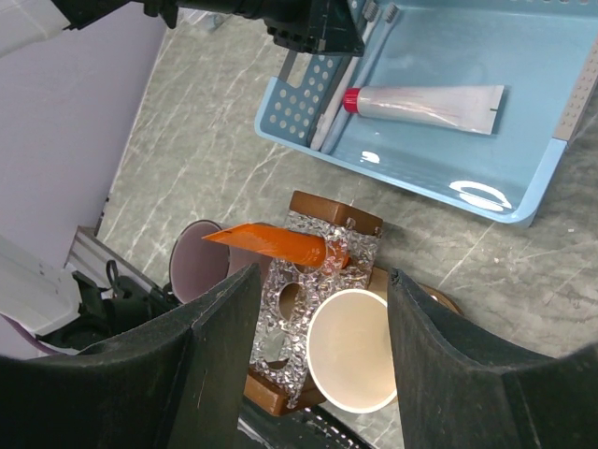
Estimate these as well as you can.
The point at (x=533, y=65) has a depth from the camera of 35 centimeters.
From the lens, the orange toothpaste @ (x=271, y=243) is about 31 centimeters away.
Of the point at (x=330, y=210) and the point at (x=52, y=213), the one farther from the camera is the point at (x=52, y=213).
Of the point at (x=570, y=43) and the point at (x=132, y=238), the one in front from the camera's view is the point at (x=570, y=43).
